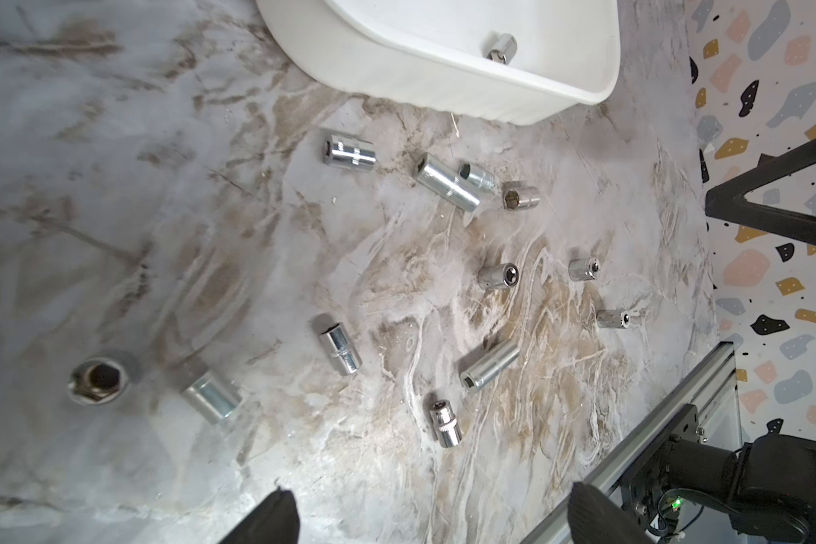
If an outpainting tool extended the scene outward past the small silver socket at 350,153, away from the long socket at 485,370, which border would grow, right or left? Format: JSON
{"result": "left"}
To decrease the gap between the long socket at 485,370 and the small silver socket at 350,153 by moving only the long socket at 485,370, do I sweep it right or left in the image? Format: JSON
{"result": "left"}
